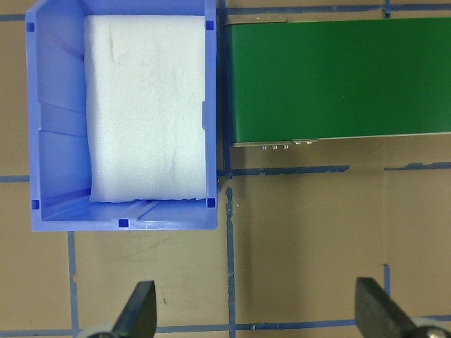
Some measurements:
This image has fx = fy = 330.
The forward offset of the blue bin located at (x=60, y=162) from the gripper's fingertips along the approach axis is 9.3 inches.
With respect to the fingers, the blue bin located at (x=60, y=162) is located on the left.
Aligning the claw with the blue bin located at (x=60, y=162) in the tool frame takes 8.5 inches to the left and 1.6 inches up.
